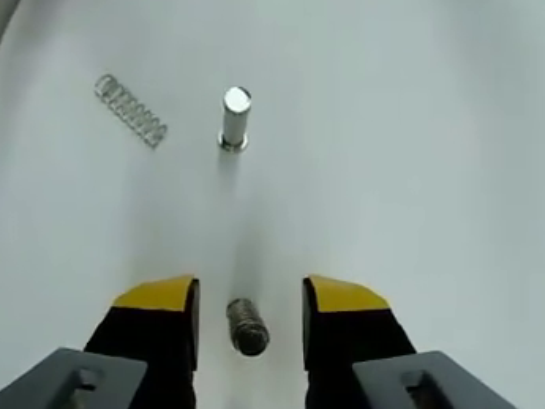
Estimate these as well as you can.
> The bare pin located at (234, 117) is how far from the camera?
14.2 centimeters
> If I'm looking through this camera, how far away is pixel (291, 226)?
19.2 centimeters
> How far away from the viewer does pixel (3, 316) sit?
15.5 centimeters
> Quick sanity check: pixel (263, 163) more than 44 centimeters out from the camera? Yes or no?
no
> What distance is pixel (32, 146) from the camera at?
17.0 centimeters
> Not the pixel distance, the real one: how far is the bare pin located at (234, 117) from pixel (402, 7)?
19.5 centimeters
